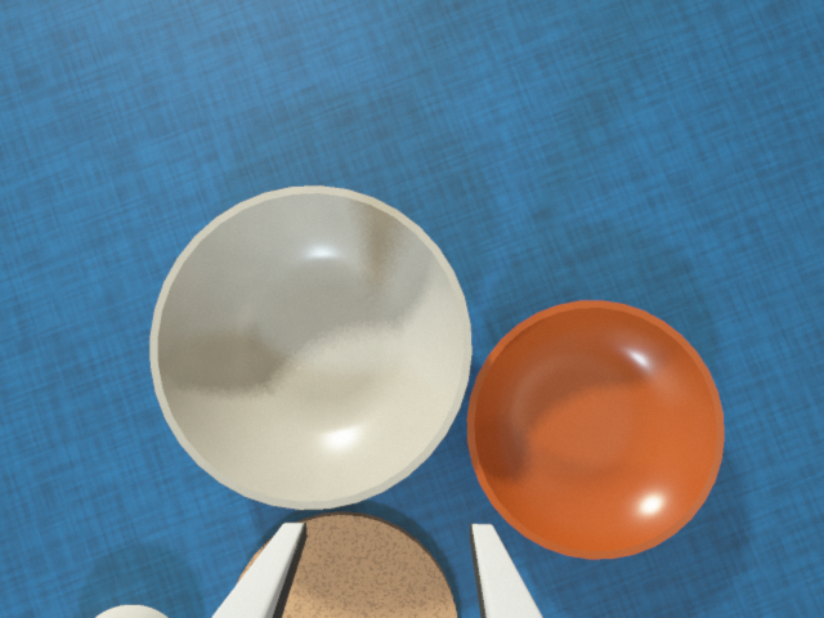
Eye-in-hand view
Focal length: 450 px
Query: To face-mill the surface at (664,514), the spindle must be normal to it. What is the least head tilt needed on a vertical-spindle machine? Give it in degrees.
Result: about 58°
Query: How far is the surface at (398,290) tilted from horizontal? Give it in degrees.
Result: about 36°
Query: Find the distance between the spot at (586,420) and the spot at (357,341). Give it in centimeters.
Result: about 10.7 centimeters
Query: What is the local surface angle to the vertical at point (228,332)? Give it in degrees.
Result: about 50°
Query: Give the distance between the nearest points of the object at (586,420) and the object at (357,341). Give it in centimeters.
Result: about 0.8 centimeters
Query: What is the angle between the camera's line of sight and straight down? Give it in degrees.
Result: about 3°
